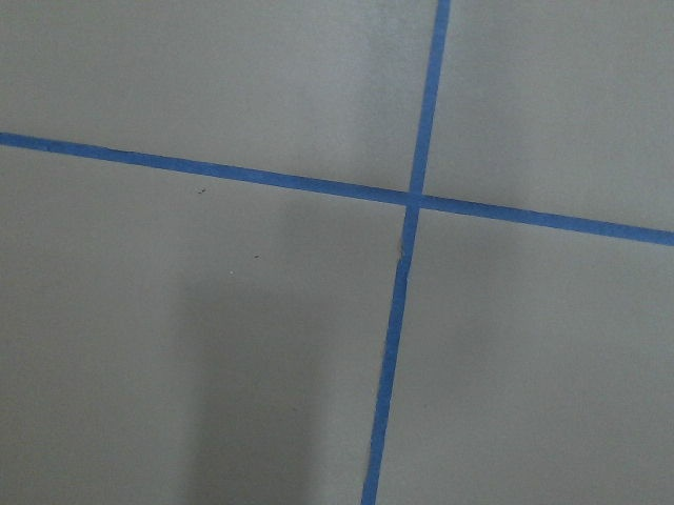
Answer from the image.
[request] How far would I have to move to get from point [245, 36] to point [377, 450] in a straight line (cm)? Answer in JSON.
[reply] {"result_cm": 32.7}
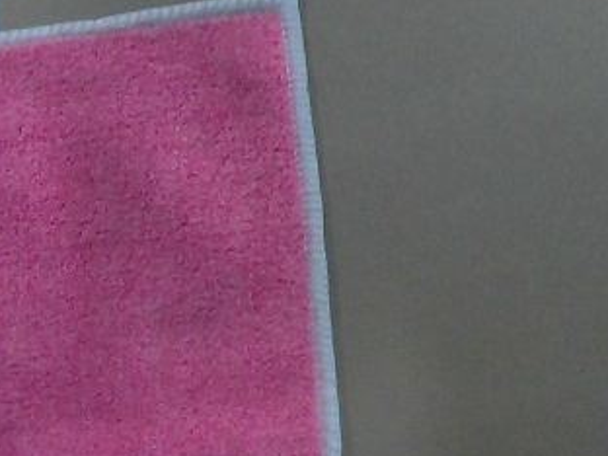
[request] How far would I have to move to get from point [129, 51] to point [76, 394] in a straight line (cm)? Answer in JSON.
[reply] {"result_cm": 11.4}
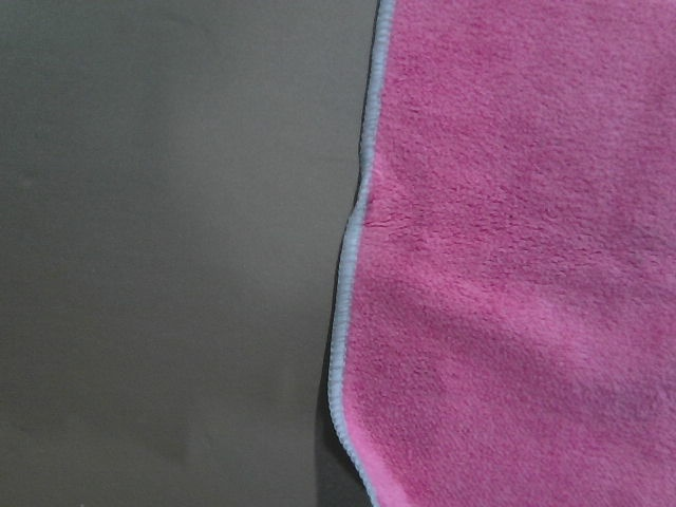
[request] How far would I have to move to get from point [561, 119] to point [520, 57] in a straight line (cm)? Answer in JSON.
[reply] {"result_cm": 3.2}
